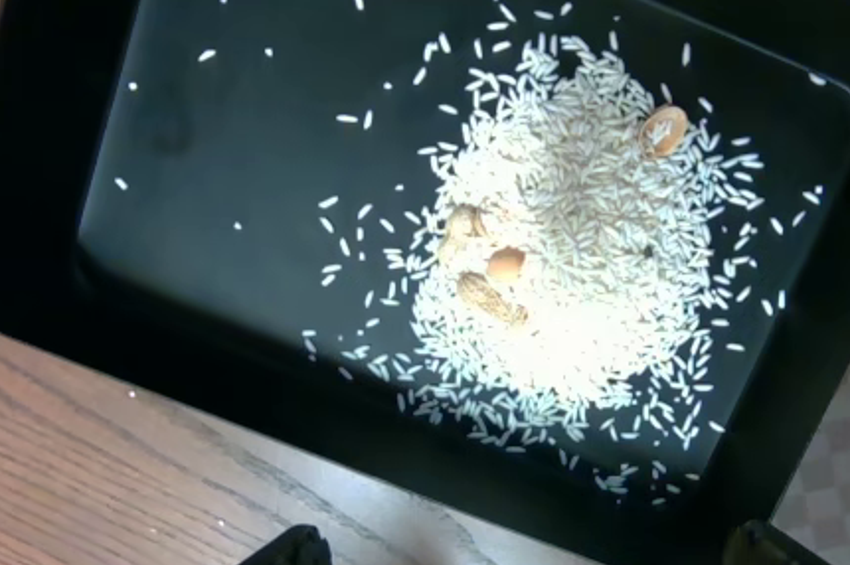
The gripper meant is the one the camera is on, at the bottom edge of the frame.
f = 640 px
* **fingertip aim correction toward the black tray at (64, 192) (mm):** 159 left and 18 up
* **measured depth of the black tray at (64, 192) (mm):** 220
